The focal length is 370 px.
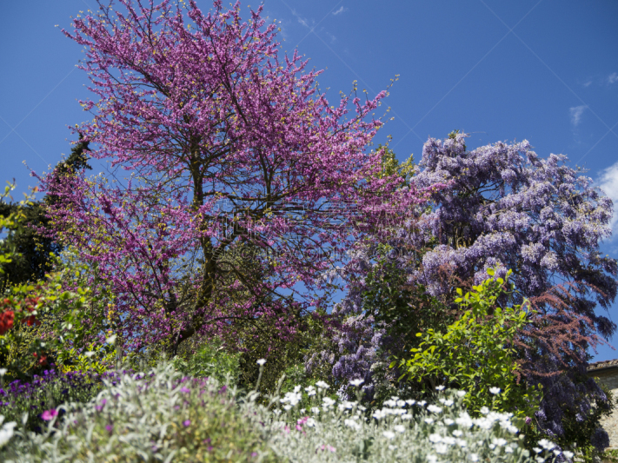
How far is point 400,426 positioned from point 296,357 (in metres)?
5.99

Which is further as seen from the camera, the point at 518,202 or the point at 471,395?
the point at 518,202

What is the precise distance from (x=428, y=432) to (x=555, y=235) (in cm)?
896

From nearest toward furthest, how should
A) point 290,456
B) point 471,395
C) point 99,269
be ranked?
point 290,456
point 471,395
point 99,269

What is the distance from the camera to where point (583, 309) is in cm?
987

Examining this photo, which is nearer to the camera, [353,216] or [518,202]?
[353,216]

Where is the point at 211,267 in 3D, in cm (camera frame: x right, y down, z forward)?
(-178, 65, 677)

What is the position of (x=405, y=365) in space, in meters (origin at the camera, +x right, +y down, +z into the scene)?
(1.39, 1.93, 5.30)

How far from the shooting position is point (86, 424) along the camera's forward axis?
2.15 metres

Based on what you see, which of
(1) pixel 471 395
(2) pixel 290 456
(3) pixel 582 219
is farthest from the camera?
(3) pixel 582 219

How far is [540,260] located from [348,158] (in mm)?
6495

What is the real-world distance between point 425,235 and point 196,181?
21.9 ft

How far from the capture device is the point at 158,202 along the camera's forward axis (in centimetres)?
674

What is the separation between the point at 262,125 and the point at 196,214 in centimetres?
178

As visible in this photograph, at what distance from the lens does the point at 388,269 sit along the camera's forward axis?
6.41 m

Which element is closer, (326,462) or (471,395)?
(326,462)

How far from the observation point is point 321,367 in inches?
411

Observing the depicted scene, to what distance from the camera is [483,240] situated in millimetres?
9659

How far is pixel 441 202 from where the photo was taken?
34.8 feet

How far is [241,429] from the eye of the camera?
7.58 feet

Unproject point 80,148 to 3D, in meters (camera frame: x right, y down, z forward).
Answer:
(-12.70, -4.59, 20.65)

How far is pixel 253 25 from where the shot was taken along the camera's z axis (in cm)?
655

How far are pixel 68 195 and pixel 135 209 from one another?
121 centimetres
